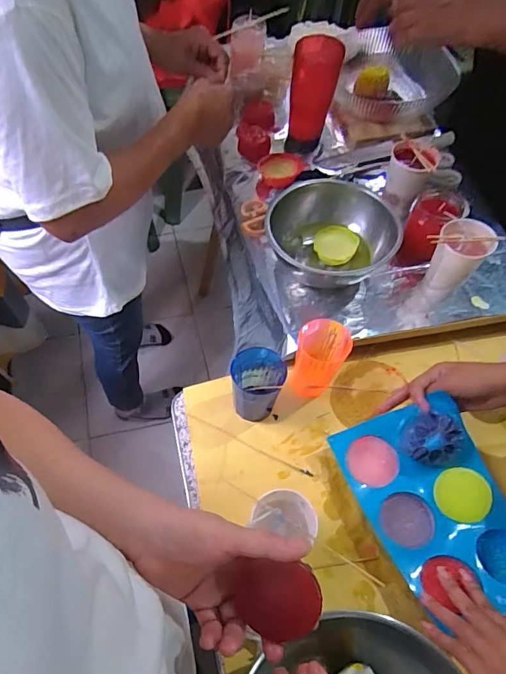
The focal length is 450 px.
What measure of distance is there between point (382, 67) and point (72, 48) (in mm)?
649

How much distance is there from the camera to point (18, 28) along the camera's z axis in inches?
18.20

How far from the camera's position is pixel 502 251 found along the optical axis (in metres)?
0.773

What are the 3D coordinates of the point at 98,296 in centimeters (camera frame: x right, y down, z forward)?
(-29.1, -6.5, 83.0)

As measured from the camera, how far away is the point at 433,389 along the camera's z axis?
0.568m

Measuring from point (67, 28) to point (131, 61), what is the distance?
12.3 cm

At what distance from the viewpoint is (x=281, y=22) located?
106.1cm

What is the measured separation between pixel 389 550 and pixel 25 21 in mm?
659

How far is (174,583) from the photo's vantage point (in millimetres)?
322

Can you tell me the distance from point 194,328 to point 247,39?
808mm

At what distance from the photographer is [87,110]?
562 millimetres

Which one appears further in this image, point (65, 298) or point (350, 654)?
point (65, 298)

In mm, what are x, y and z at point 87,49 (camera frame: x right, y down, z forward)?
(-188, -305, 543)

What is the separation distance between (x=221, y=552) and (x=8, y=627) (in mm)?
181

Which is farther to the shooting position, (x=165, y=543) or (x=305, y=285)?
(x=305, y=285)

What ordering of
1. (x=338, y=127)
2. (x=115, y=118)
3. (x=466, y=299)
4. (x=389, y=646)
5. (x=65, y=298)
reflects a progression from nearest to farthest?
(x=389, y=646), (x=115, y=118), (x=466, y=299), (x=65, y=298), (x=338, y=127)

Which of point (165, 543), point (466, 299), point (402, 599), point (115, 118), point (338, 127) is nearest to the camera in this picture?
point (165, 543)

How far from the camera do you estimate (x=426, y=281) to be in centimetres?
71.4

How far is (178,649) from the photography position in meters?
0.317

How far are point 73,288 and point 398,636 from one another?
725mm

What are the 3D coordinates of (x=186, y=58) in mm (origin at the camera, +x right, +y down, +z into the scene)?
(-118, -440, 823)

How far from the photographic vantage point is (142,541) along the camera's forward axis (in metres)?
0.311

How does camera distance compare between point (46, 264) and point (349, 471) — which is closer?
point (349, 471)
